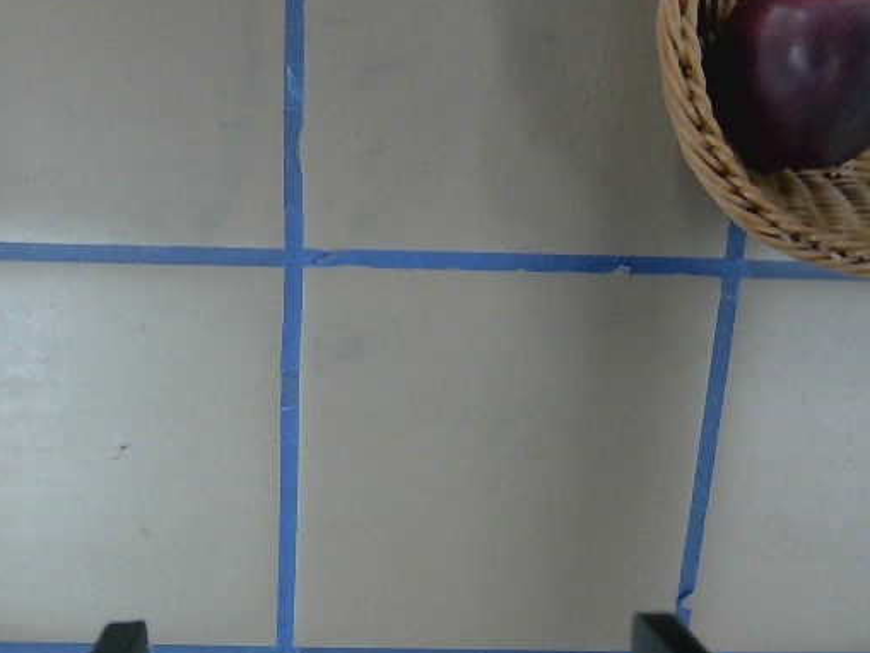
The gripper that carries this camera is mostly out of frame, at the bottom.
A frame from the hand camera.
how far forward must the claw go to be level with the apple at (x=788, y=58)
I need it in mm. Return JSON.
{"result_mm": 192}
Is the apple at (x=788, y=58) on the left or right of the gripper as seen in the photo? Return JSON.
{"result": "right"}
